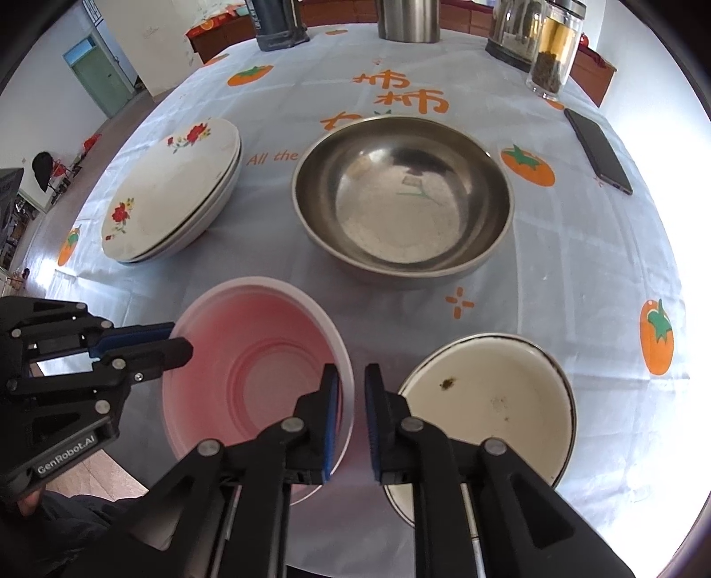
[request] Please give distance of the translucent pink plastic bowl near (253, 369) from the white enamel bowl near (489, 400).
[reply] approx. 15.5 cm
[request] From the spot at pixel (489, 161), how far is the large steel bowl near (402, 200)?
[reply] approx. 6.8 cm
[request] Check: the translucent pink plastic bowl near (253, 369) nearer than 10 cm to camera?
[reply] nope
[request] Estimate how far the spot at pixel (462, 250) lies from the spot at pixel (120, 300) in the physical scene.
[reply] approx. 31.4 cm
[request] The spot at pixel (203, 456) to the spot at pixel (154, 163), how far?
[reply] approx. 32.8 cm
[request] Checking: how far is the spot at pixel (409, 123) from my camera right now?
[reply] approx. 15.7 cm
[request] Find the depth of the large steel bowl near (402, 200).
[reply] approx. 17.9 cm
